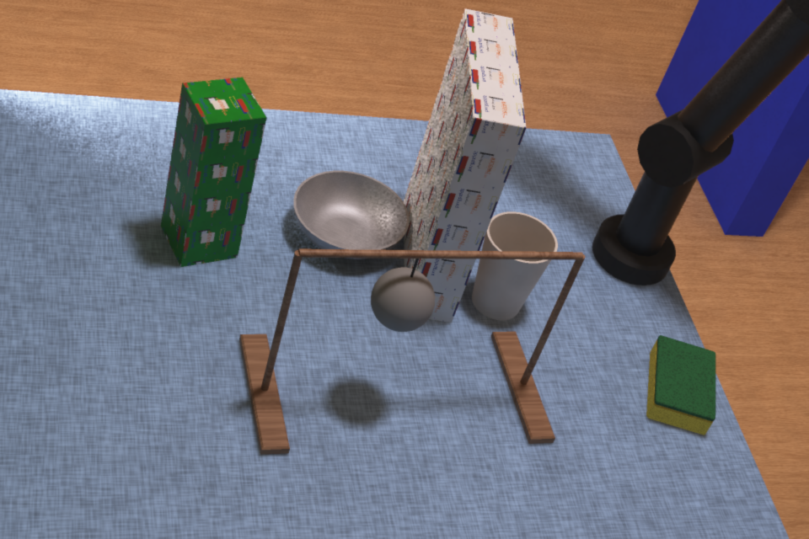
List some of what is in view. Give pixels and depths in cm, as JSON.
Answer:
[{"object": "bowl", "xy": [350, 212], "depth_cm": 166.2}, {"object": "cup", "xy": [511, 276], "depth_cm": 153.0}]

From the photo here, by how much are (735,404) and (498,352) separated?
1.332 m

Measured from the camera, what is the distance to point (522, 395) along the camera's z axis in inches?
58.97

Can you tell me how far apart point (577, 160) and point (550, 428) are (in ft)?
1.705

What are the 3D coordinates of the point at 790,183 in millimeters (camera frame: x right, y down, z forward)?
(893, -200, 3041)

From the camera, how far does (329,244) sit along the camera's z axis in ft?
5.103

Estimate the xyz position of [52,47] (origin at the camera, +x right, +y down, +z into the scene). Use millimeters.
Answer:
(-812, -513, 3037)

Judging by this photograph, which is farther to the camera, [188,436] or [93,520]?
[188,436]

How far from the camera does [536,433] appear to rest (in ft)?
4.797

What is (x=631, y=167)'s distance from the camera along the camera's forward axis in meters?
3.241

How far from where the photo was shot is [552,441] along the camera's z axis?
4.821 ft

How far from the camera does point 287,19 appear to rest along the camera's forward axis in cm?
334.2

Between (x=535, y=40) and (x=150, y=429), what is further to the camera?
(x=535, y=40)

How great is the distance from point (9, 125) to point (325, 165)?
0.400 metres

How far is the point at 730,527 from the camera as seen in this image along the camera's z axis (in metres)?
1.447

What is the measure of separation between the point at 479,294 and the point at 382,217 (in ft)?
0.554

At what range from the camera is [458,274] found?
151.5 centimetres

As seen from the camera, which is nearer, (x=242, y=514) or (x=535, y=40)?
(x=242, y=514)
